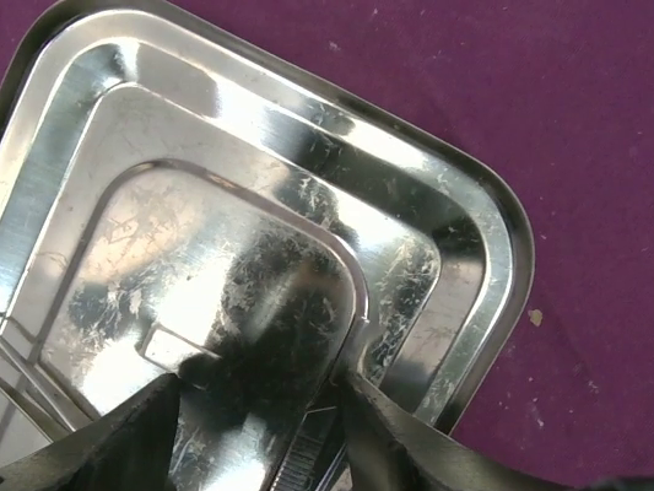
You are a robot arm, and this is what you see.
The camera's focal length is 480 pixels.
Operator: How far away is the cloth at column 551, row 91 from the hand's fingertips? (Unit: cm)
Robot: The Euclidean distance from the gripper fingertips to the cloth at column 551, row 91 is 11.9 centimetres.
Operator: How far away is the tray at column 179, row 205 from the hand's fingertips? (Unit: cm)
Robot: The Euclidean distance from the gripper fingertips to the tray at column 179, row 205 is 5.9 centimetres.
